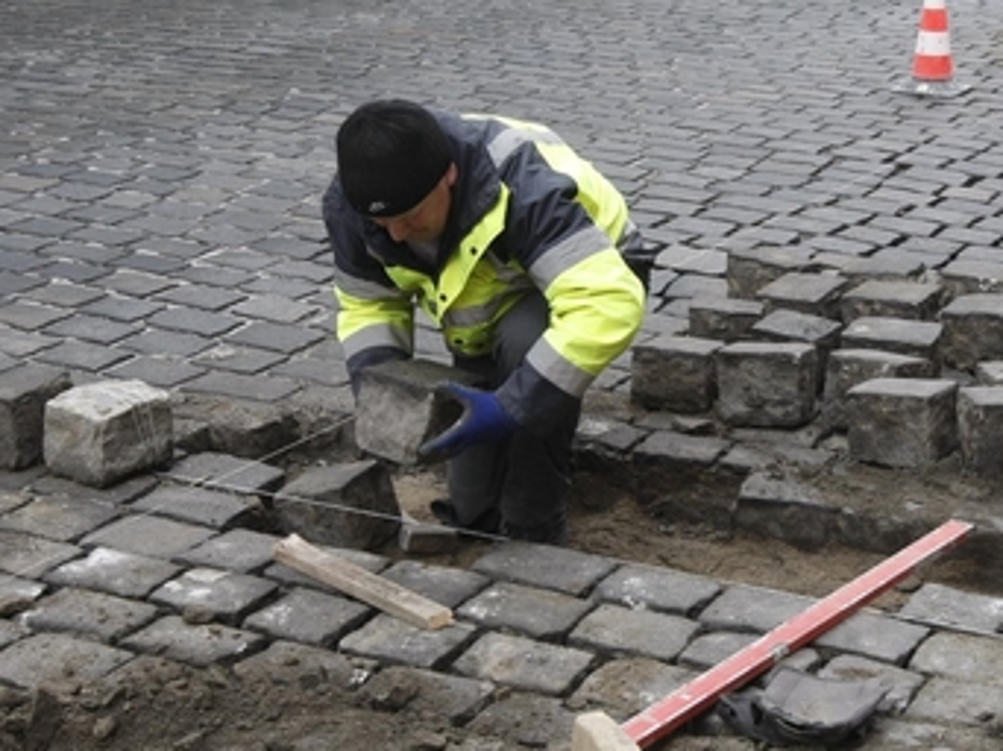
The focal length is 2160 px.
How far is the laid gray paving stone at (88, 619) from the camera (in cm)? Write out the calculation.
Opposite edges: (20, 620), (158, 612)
Actual size ≈ 28.7 cm
Size in pixels = √((158 − 20)² + (620 − 612)²) = 138 px
Distance = focal length × actual size / size in pixels = 2160 × 28.7 / 138 = 449.2 cm
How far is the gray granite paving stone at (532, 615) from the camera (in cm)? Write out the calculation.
Opposite edges: (470, 599), (577, 623)
Actual size ≈ 23.3 cm
Size in pixels = √((577 − 470)² + (623 − 599)²) = 110 px
Distance = focal length × actual size / size in pixels = 2160 × 23.3 / 110 = 457.5 cm
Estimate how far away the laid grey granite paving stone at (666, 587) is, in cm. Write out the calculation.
Opposite edges: (602, 579), (715, 597)
Actual size ≈ 25.2 cm
Size in pixels = √((715 − 602)² + (597 − 579)²) = 114 px
Distance = focal length × actual size / size in pixels = 2160 × 25.2 / 114 = 477.5 cm
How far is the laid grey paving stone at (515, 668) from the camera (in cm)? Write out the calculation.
Opposite edges: (463, 652), (584, 676)
Actual size ≈ 24.8 cm
Size in pixels = √((584 − 463)² + (676 − 652)²) = 123 px
Distance = focal length × actual size / size in pixels = 2160 × 24.8 / 123 = 435.5 cm
